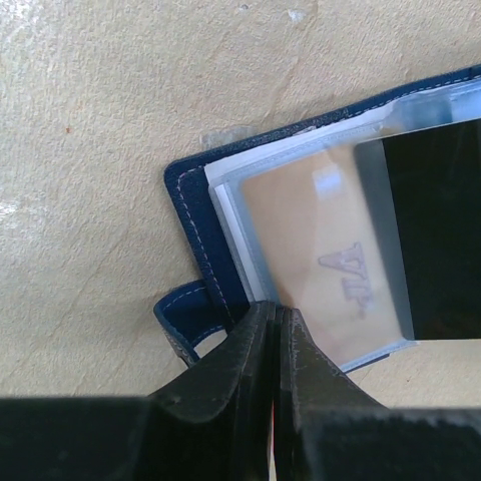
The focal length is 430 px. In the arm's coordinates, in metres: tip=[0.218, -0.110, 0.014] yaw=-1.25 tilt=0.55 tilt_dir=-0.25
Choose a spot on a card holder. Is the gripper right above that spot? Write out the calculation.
Card holder: at (205, 306)
Spot straight below the gripper: (270, 301)
Gap right in the picture ~ -0.023 m
Gap up in the picture ~ 0.003 m
Picture right, in the arm's axes = (cos(yaw), sin(yaw)) = (cos(-1.25), sin(-1.25)) = (0.315, -0.949)
Picture up, in the arm's axes = (-sin(yaw), cos(yaw)) = (0.949, 0.315)
Move = gap right * picture right + gap up * picture up = -0.023 * (0.315, -0.949) + 0.003 * (0.949, 0.315) = (-0.004, 0.023) m
New position = tip + move = (0.218, -0.110) + (-0.004, 0.023) = (0.214, -0.087) m
Length of the move = sqrt((-0.004)**2 + 0.023**2) = 0.023 m
Lined up (within 0.02 m)? 0.023 >= 0.02, so no
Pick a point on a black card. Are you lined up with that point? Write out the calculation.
Black card: at (471, 175)
Spot straight below the gripper: (270, 301)
Gap right in the picture ~ 0.056 m
Gap up in the picture ~ 0.048 m
Picture right, in the arm's axes = (cos(yaw), sin(yaw)) = (cos(-1.25), sin(-1.25)) = (0.315, -0.949)
Picture up, in the arm's axes = (-sin(yaw), cos(yaw)) = (0.949, 0.315)
Move = gap right * picture right + gap up * picture up = 0.056 * (0.315, -0.949) + 0.048 * (0.949, 0.315) = (0.063, -0.038) m
New position = tip + move = (0.218, -0.110) + (0.063, -0.038) = (0.281, -0.148) m
Length of the move = sqrt(0.063**2 + (-0.038)**2) = 0.074 m
Lined up (within 0.02 m)? 0.074 >= 0.02, so no
